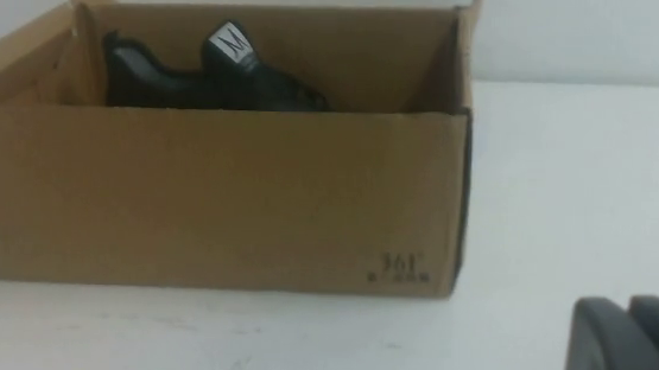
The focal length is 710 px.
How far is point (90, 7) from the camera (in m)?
0.586
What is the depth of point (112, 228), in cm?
43.7
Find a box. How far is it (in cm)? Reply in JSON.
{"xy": [344, 201], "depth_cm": 40.9}
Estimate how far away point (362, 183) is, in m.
0.402
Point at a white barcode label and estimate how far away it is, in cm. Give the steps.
Position in the image: (228, 39)
Opposite edges: (218, 29), (245, 56)
Apparent span = sqrt((245 - 218)^2 + (56 - 29)^2) = 38 px
Physical span: about 2.8 cm
Depth = focal length * physical span / apparent span = 710 * 2.8 / 38 = 52.3 cm
